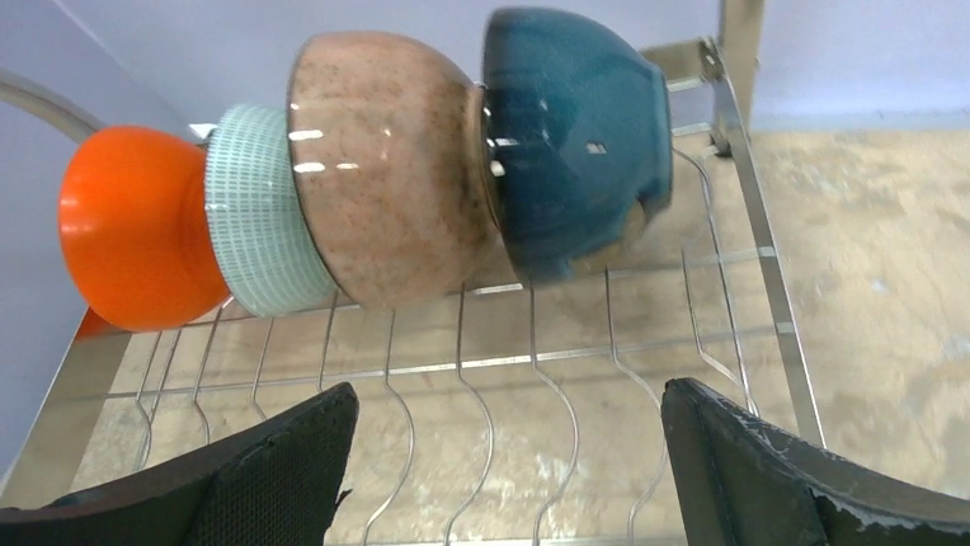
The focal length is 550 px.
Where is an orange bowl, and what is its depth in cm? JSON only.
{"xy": [136, 248], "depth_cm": 26.2}
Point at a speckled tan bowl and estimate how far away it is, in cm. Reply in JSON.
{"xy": [390, 160], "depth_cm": 20.4}
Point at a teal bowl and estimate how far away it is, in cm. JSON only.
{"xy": [577, 97], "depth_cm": 19.6}
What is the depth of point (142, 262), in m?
0.26
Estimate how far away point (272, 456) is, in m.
0.10
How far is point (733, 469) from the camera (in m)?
0.10
